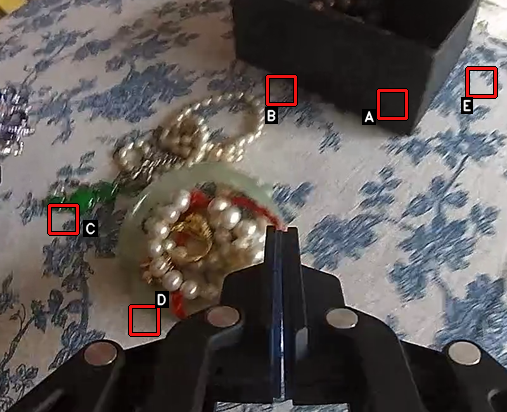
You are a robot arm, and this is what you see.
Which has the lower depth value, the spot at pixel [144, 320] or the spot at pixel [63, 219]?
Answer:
the spot at pixel [144, 320]
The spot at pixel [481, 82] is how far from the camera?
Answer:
around 229 mm
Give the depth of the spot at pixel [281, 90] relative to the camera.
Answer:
around 227 mm
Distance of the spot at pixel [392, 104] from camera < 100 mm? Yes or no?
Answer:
no
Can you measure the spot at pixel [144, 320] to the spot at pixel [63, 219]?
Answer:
around 69 mm
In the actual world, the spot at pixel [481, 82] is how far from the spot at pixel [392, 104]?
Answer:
around 100 mm
